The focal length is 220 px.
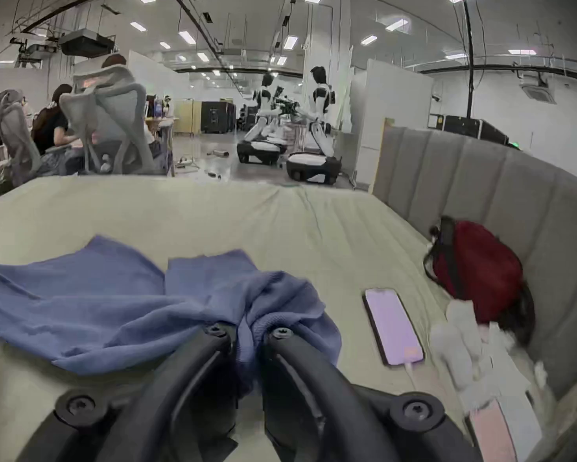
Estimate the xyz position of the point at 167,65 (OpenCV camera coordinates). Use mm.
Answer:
(-3728, -5385, 5202)

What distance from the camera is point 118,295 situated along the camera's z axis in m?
0.28

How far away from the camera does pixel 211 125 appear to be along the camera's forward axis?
599.2 centimetres

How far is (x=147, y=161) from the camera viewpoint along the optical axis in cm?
105.8

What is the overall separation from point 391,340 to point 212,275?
12.78 inches

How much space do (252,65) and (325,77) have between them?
5073 millimetres

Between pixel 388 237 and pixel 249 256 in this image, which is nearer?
pixel 249 256

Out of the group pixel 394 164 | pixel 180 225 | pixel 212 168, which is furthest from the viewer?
pixel 212 168

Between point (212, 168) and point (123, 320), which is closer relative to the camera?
point (123, 320)

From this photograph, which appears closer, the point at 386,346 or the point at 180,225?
the point at 386,346

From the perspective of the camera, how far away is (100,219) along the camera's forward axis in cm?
49.0

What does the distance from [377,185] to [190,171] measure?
2.54m

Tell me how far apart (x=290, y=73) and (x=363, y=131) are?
15.842 ft

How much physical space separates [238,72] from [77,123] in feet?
22.11

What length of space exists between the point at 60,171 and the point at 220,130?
572.2 centimetres

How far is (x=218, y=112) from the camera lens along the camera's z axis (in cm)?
589.8

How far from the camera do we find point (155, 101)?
1.45 m

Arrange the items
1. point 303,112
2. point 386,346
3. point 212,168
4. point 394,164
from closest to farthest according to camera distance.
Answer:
point 386,346, point 394,164, point 303,112, point 212,168

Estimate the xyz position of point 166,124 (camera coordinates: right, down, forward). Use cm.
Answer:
(-72.8, -65.0, 111.9)

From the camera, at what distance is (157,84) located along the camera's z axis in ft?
16.41

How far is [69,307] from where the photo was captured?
21.0 cm

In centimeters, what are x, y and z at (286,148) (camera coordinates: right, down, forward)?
(-1.0, -147.2, 385.9)

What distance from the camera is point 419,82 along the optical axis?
2.25 m
